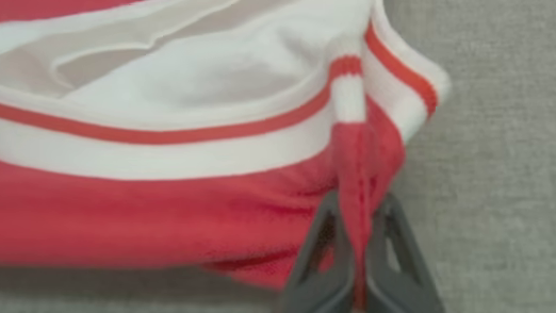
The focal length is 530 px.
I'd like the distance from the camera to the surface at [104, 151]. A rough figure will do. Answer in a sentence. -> From the viewpoint of this photo, the surface at [104, 151] is 0.14 metres away.
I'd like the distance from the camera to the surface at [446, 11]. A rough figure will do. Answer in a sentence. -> From the viewpoint of this photo, the surface at [446, 11] is 0.17 metres away.
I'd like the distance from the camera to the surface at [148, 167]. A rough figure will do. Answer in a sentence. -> From the viewpoint of this photo, the surface at [148, 167] is 0.13 metres away.
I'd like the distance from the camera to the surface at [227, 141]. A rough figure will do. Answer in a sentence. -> From the viewpoint of this photo, the surface at [227, 141] is 0.13 metres away.
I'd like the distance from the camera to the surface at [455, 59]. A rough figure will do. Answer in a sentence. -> From the viewpoint of this photo, the surface at [455, 59] is 0.16 metres away.
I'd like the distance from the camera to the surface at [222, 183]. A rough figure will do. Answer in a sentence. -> From the viewpoint of this photo, the surface at [222, 183] is 0.12 metres away.
